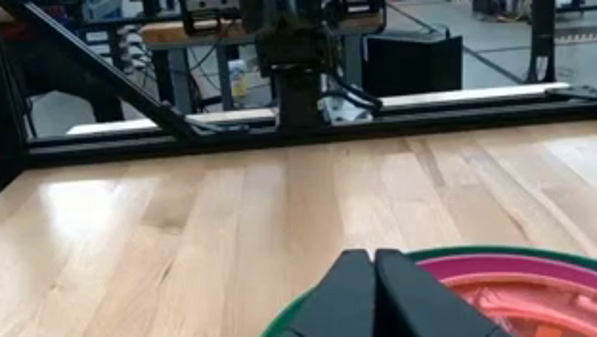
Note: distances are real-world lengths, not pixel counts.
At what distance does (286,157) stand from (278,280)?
279mm

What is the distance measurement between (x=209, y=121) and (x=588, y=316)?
0.59 meters

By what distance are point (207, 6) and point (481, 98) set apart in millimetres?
406

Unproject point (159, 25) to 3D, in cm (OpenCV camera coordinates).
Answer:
(-45.1, -46.3, 204.7)

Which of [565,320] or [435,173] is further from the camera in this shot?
[435,173]

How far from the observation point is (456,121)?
75.5 centimetres

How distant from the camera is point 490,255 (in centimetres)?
36.5

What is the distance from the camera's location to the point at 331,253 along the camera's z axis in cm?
49.5

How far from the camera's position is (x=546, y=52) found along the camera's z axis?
12.367 feet

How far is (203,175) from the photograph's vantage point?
0.69 meters

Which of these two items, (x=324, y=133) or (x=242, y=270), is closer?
(x=242, y=270)

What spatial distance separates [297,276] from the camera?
0.46 metres

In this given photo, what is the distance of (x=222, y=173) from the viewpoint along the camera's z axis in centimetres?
69.4

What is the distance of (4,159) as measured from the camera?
29.49 inches

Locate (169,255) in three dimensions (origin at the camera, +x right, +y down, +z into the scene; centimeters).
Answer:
(-10.8, 7.3, 51.8)

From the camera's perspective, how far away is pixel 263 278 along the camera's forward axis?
0.47 meters

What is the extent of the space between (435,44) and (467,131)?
2.08 metres

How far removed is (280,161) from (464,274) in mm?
383

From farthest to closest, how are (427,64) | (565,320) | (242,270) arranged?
(427,64) → (242,270) → (565,320)

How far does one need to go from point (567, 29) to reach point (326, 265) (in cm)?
490.1

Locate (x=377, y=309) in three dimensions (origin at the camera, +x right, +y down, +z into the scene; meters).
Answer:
(0.011, 0.020, 0.087)

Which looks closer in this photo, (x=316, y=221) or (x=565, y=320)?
(x=565, y=320)

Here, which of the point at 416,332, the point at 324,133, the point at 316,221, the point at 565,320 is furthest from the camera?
the point at 324,133
